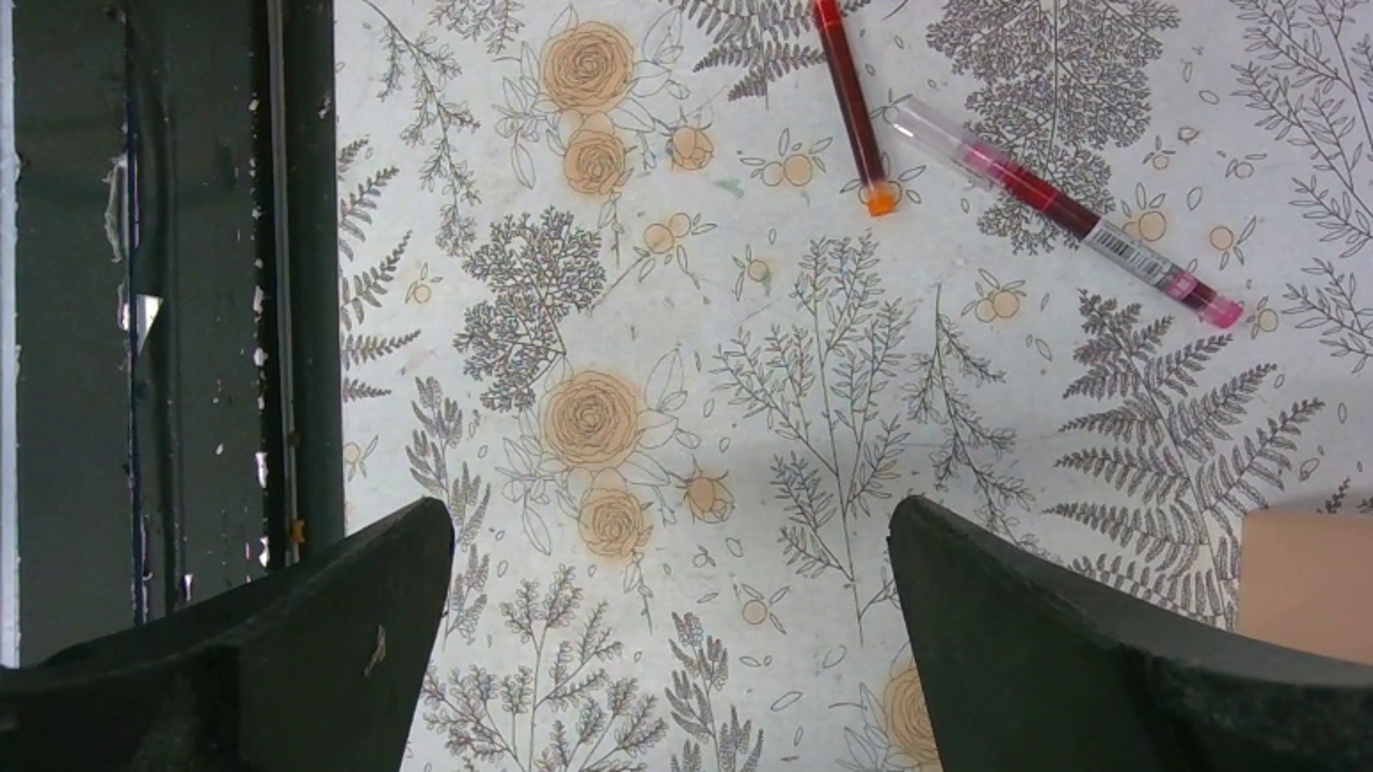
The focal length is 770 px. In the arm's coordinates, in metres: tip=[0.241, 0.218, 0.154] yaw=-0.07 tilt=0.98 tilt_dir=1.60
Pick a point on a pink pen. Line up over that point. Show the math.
Pink pen: at (935, 132)
Going straight down, the gripper lands at: (729, 504)
Gap right in the picture ≈ 0.079 m
Gap up in the picture ≈ 0.139 m
Picture right, in the arm's axes = (cos(yaw), sin(yaw)) = (cos(-0.07), sin(-0.07)) = (0.998, -0.070)
Picture up, in the arm's axes = (-sin(yaw), cos(yaw)) = (0.070, 0.998)
Move = gap right × picture right + gap up × picture up = 0.079 × (0.998, -0.070) + 0.139 × (0.070, 0.998) = (0.089, 0.133) m
Target = tip + move = (0.241, 0.218) + (0.089, 0.133) = (0.330, 0.351) m
Distance to move = √(0.089² + 0.133²) = 0.160 m
Lined up before the move (within 0.02 m)? 0.160 ≥ 0.02, so no
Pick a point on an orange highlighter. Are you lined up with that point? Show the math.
Orange highlighter: at (878, 190)
Going straight down, the gripper lands at: (729, 504)
Gap right in the picture ≈ 0.058 m
Gap up in the picture ≈ 0.117 m
Picture right, in the arm's axes = (cos(yaw), sin(yaw)) = (cos(-0.07), sin(-0.07)) = (0.998, -0.070)
Picture up, in the arm's axes = (-sin(yaw), cos(yaw)) = (0.070, 0.998)
Move = gap right × picture right + gap up × picture up = 0.058 × (0.998, -0.070) + 0.117 × (0.070, 0.998) = (0.066, 0.113) m
Target = tip + move = (0.241, 0.218) + (0.066, 0.113) = (0.307, 0.331) m
Distance to move = √(0.066² + 0.113²) = 0.131 m
Lined up (within 0.02 m)? 0.131 ≥ 0.02, so no
